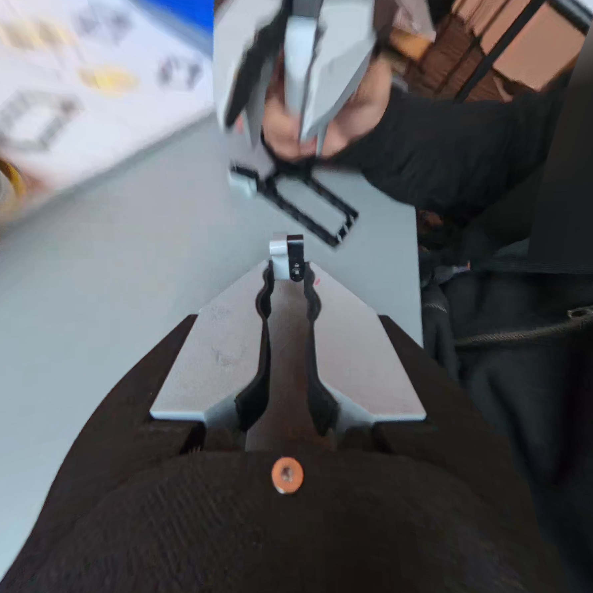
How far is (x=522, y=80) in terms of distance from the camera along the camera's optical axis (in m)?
4.211

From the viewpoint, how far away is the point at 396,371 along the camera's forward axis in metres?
0.076

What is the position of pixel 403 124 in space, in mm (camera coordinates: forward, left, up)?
(251, -102, 165)

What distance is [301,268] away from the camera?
5.25 inches

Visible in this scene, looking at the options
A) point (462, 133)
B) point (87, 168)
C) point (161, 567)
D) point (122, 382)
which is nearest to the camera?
point (161, 567)

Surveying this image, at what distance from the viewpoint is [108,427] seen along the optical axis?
0.200 feet

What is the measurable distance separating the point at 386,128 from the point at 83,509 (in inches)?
12.09

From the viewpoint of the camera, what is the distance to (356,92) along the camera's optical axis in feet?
0.559

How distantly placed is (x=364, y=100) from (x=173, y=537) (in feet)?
0.754

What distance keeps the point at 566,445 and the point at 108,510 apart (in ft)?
0.781

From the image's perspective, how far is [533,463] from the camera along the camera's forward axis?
18.0cm

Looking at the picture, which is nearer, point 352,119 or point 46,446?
point 46,446

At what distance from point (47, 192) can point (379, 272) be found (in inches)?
9.46

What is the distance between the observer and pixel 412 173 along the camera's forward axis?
0.904 feet

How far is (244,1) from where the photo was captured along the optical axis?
12.4 centimetres

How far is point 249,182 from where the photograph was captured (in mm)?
217

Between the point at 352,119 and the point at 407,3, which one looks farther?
the point at 407,3

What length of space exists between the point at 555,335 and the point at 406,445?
0.218m

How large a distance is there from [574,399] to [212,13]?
1.631ft

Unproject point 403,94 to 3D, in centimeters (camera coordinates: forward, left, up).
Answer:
(25.0, -10.1, 19.2)

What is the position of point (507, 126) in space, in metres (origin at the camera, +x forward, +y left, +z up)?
(0.263, -0.207, 0.168)

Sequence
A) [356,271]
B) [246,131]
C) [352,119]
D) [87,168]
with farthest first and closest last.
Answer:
1. [356,271]
2. [352,119]
3. [87,168]
4. [246,131]

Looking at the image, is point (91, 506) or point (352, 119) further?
point (352, 119)
